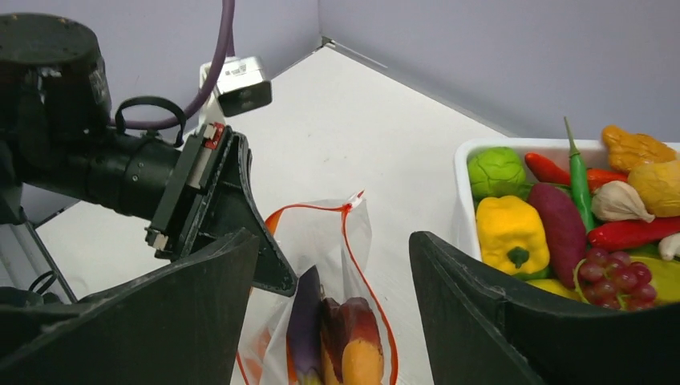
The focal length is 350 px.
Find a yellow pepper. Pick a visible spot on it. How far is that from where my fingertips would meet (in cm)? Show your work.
Where the fingertips would meet: pixel (331, 233), depth ≈ 14.9 cm
Yellow pepper: pixel (511, 233), depth ≈ 34.5 cm
Forward = object depth - fingertip depth = 34.5 - 14.9 = 19.6 cm
Right of the fingertips ≈ 17.7 cm
Down from the fingertips ≈ 2.4 cm
Distance = √(forward² + right² + down²) = √(19.6² + 17.7² + 2.4²) = 26.5 cm
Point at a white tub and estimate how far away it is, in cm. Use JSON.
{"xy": [551, 147], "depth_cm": 43.3}
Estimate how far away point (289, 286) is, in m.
0.249
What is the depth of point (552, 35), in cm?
54.0
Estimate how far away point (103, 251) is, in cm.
54.6
